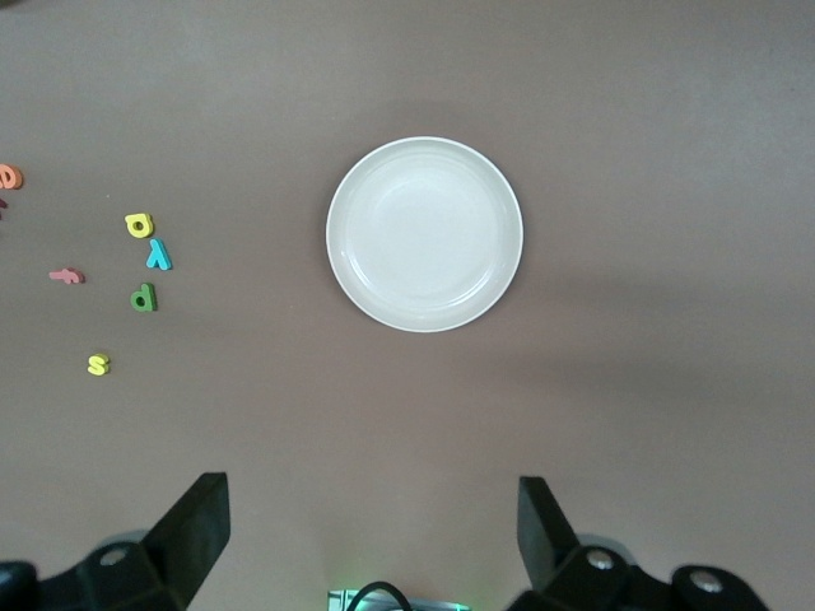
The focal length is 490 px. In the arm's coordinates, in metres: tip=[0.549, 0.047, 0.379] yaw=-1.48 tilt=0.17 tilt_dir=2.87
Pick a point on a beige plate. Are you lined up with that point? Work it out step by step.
Beige plate: pixel (425, 234)
Spot straight below the gripper: (417, 267)
Error right in the image: about 0.009 m
Error up in the image: about 0.035 m
Image right, in the arm's axes = (cos(yaw), sin(yaw)) = (cos(-1.48), sin(-1.48)) = (0.091, -0.996)
Image up, in the arm's axes = (-sin(yaw), cos(yaw)) = (0.996, 0.091)
Move = error right * image right + error up * image up = 0.009 * (0.091, -0.996) + 0.035 * (0.996, 0.091) = (0.036, -0.006) m
Target = tip + move = (0.549, 0.047) + (0.036, -0.006) = (0.585, 0.041) m
Length of the move = sqrt(0.036^2 + (-0.006)^2) = 0.036 m
Lined up (within 0.02 m)? 0.036 >= 0.02, so no
